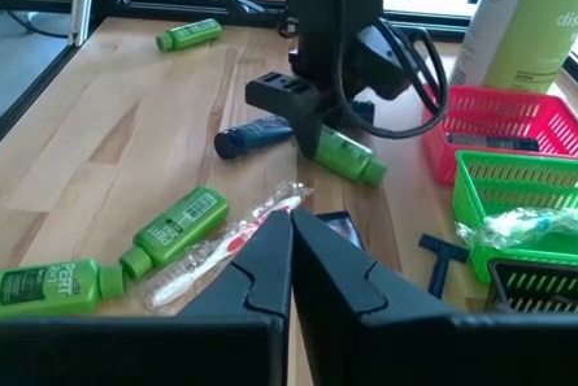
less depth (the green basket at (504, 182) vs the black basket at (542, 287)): The black basket.
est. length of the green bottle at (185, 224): 3.8 inches.
